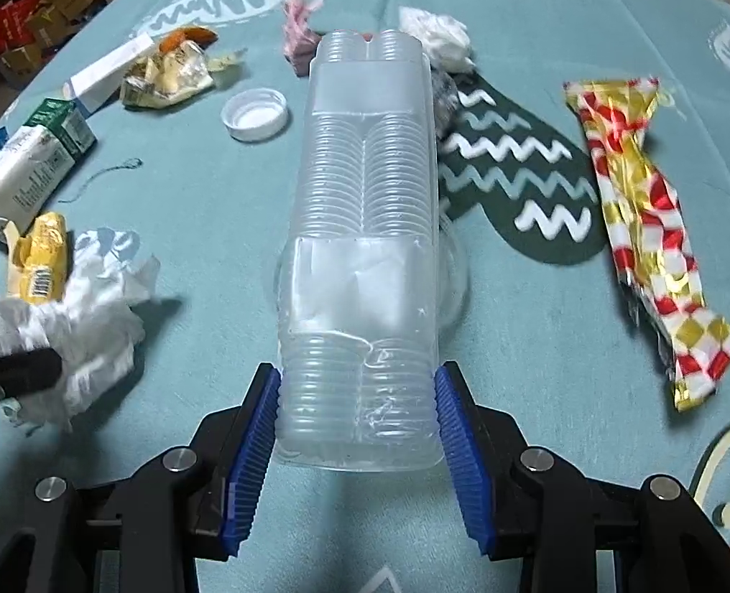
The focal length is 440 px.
**Question:** Depth difference? pixel column 300, row 497 vs. pixel column 361, row 462. Measure in millimeters.
**Answer:** 44

**Question:** Please tell me the depth of pixel column 454, row 591 as seen from the camera. Measure in millimeters.
**Answer:** 135

**Question:** Who's closer to the camera, pixel column 617, row 253 or pixel column 686, row 176?
**Answer:** pixel column 617, row 253

**Question:** How far is pixel column 642, row 19 from where the picture was taken? Measure in millimeters.
**Answer:** 314

**Question:** Distance of pixel column 338, row 416 from the lens? Measure in millimeters.
**Answer:** 111

**Question:** Can you estimate how far pixel column 686, row 176 is from pixel column 617, row 253? Measure in millimeters.
**Answer:** 116

